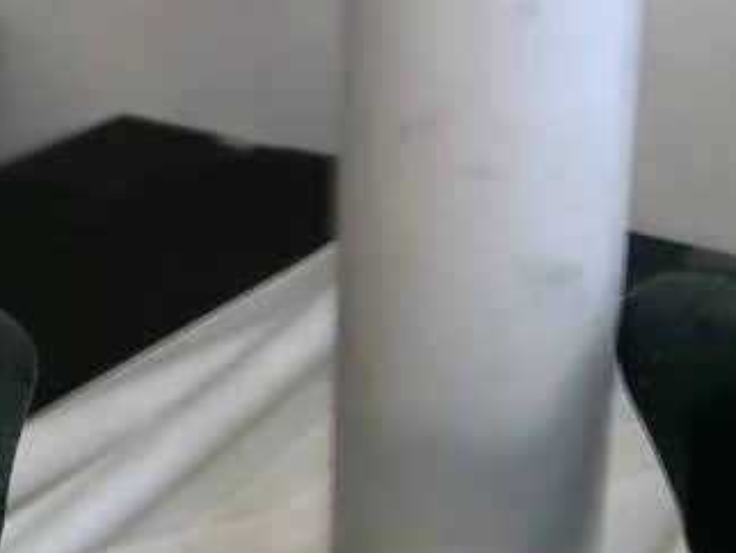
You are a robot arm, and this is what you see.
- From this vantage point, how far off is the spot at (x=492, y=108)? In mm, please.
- 87 mm
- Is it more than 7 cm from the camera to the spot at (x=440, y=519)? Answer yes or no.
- yes
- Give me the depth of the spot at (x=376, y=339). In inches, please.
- 3.7 in
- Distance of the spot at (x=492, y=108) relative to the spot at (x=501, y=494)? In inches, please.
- 1.5 in
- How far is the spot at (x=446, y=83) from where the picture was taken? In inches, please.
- 3.4 in
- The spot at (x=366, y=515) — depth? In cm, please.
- 9.9 cm
